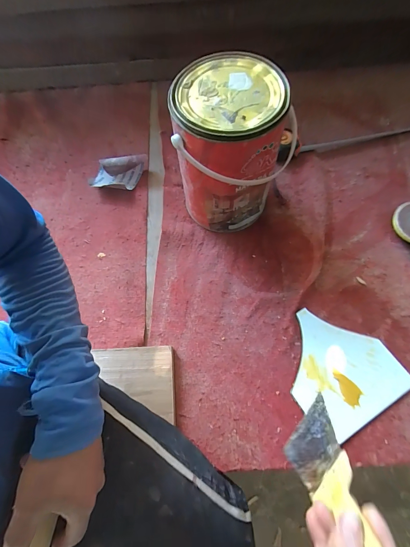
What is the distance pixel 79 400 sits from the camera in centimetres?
28.3

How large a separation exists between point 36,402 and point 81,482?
3.59 inches

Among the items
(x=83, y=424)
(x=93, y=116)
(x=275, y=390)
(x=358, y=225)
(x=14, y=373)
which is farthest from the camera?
(x=93, y=116)

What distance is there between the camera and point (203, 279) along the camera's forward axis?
1.809 feet

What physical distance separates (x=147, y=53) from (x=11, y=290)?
68.9cm

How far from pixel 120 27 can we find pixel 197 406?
2.700ft

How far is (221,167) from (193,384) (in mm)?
360

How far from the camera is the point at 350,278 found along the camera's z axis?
1.785 ft

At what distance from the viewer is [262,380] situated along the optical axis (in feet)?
1.578

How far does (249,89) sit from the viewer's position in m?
0.407

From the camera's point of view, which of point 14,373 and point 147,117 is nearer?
point 14,373

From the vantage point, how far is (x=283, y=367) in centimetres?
49.4

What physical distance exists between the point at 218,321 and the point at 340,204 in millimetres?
378

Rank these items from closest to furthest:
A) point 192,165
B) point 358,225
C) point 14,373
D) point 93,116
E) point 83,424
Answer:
point 83,424 → point 14,373 → point 192,165 → point 358,225 → point 93,116

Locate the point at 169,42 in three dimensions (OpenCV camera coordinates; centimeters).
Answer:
(-8.5, -55.3, 66.4)

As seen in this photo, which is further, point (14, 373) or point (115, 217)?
point (115, 217)

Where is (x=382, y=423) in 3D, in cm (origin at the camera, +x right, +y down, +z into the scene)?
(29.0, 24.5, 45.3)

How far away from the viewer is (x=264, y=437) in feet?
1.486

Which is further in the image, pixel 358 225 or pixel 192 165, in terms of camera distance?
pixel 358 225

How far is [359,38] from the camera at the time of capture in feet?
2.511

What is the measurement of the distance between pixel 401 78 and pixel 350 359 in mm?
776

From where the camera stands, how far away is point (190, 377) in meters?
0.487

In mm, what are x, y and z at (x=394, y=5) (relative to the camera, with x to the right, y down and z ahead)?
(473, -670, 692)
